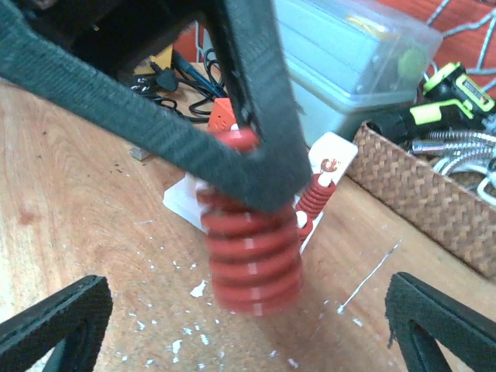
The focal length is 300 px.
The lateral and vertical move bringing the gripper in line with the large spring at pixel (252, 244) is 1 millimeter right and 24 millimeters up.
